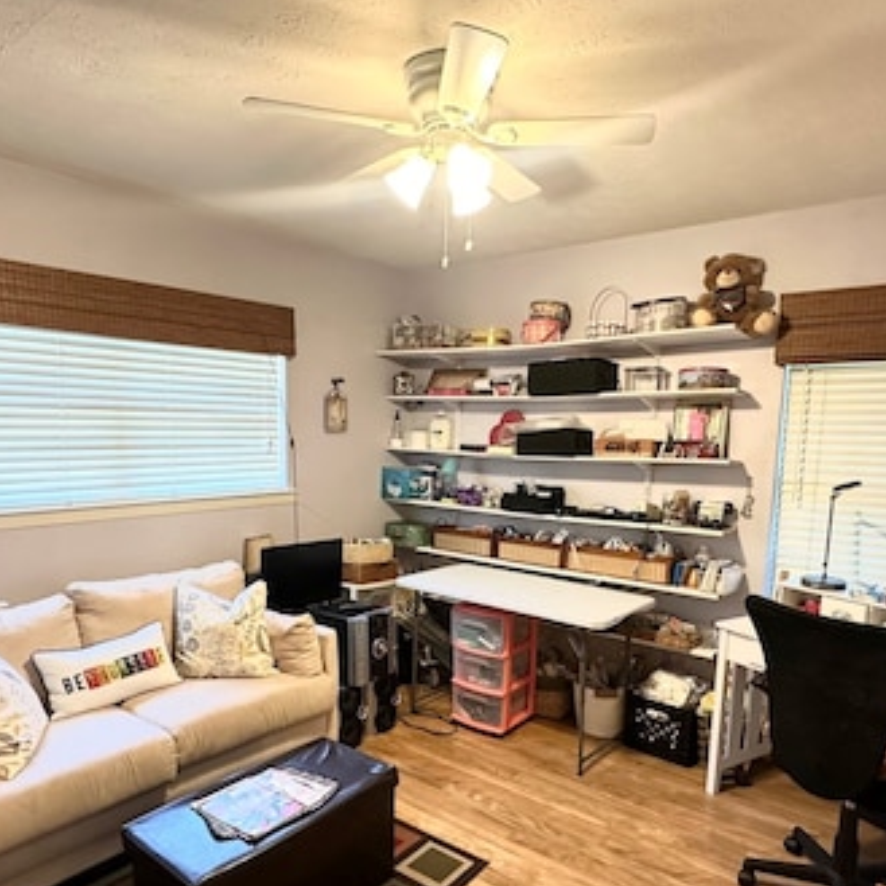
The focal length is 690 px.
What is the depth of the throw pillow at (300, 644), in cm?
294.3
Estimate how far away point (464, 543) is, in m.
4.08
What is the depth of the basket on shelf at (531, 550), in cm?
377.9
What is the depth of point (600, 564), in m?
3.51
